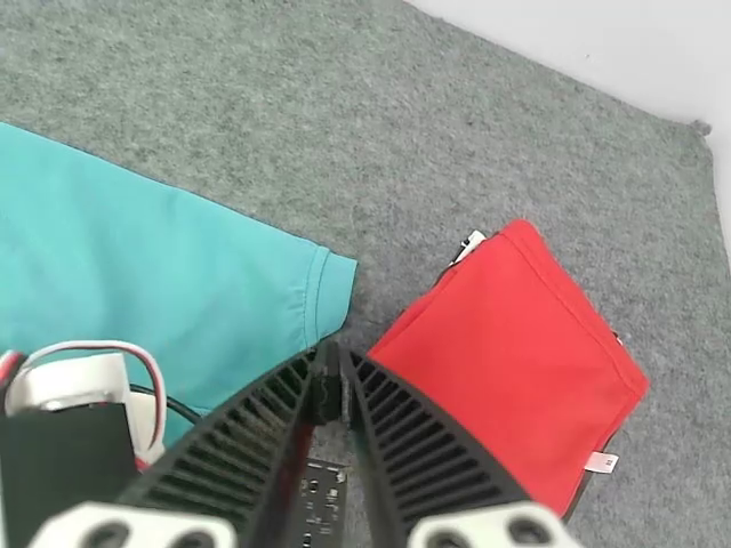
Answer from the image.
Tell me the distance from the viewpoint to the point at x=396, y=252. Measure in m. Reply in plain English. The point at x=396, y=252 appears at a camera distance of 0.394 m.
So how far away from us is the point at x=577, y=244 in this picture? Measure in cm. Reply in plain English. From the viewpoint of this photo, the point at x=577, y=244 is 46.9 cm away.
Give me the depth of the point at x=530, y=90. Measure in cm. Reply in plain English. Along the camera's viewing axis, the point at x=530, y=90 is 52.3 cm out.
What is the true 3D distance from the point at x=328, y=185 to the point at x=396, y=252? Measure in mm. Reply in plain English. The segment joining the point at x=328, y=185 and the point at x=396, y=252 has a length of 73 mm.
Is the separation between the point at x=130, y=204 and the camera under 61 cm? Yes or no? Yes
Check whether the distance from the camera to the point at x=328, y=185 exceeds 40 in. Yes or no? No
